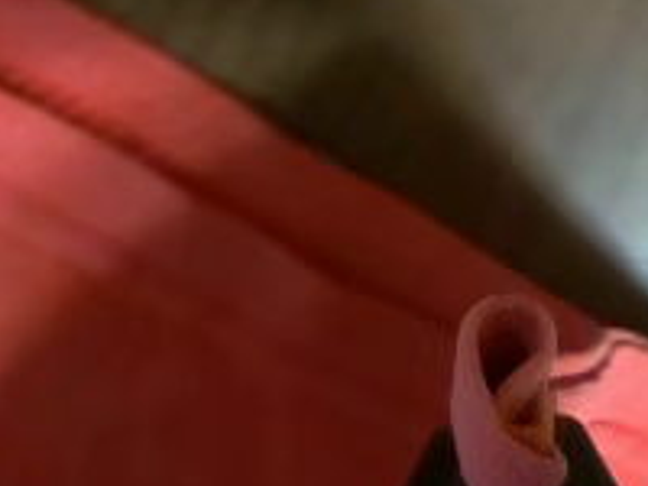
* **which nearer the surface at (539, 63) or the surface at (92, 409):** surface at (539, 63)
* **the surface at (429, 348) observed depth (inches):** 6.2
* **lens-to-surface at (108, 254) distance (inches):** 6.3
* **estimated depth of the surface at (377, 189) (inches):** 5.9
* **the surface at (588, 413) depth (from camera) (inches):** 6.2
